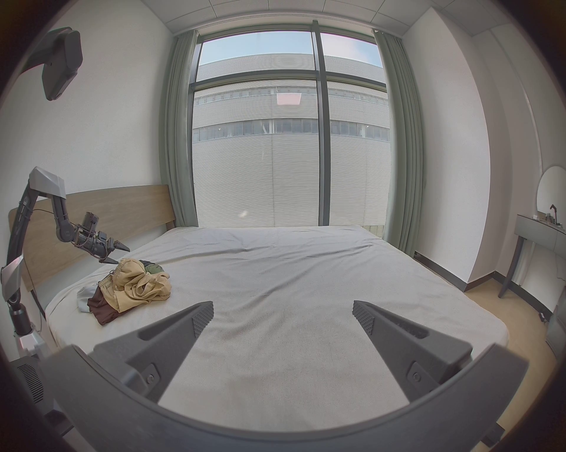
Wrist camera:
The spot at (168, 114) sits 113.7 cm from the camera.
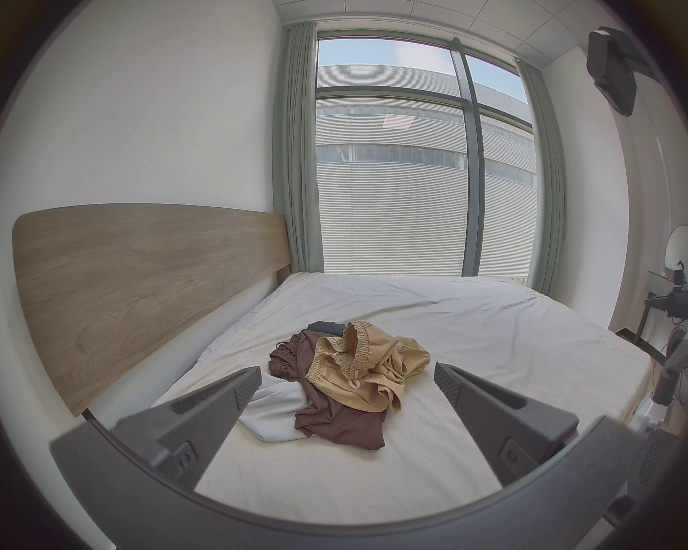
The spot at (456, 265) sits 157.7 cm from the camera.
